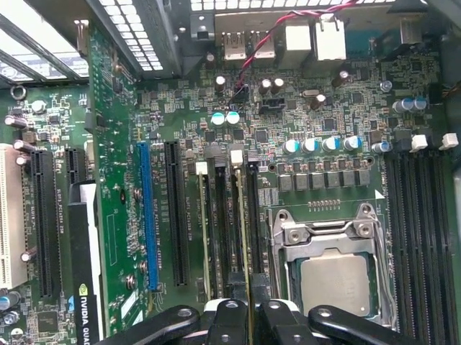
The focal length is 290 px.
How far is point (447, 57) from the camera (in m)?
0.188
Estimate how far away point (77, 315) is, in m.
0.113
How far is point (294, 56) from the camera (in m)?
0.170
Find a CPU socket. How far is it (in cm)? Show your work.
Position in the image: (335, 276)
Opposite edges: (272, 273), (387, 264)
Size in pixels = sqrt((387 - 272)^2 + (273 - 264)^2) = 115 px
Actual size ≈ 7.7 cm
Distance = focal length * actual size / size in pixels = 290 * 7.7 / 115 = 19.4 cm
